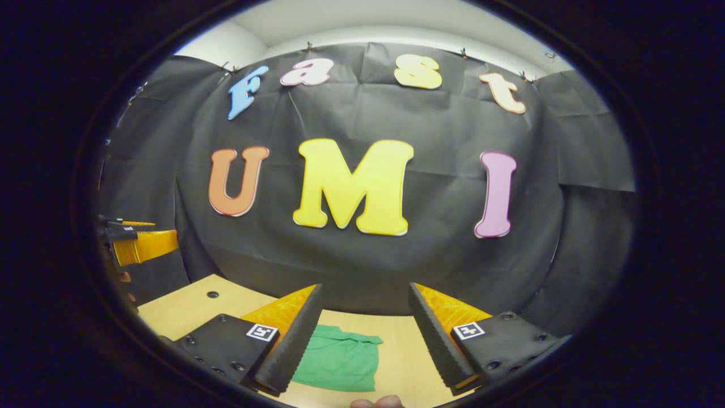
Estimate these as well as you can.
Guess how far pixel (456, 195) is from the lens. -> 48.0 centimeters
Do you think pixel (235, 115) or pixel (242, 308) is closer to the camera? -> pixel (242, 308)
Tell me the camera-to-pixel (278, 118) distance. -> 54.7 centimeters
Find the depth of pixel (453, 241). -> 48.4 centimeters
